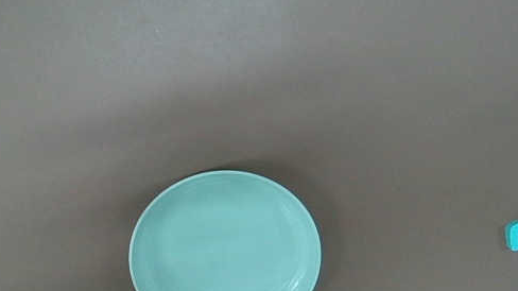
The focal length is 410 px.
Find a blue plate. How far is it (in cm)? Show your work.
Position in the image: (225, 256)
Endpoints: (130, 256), (320, 256)
Size in pixels = 320 - 130 = 190 px
Physical size ≈ 19.5 cm
Distance = focal length * physical size / size in pixels = 410 * 19.5 / 190 = 42.1 cm
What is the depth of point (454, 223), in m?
0.437
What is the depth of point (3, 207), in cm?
43.1
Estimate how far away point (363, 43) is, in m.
0.378
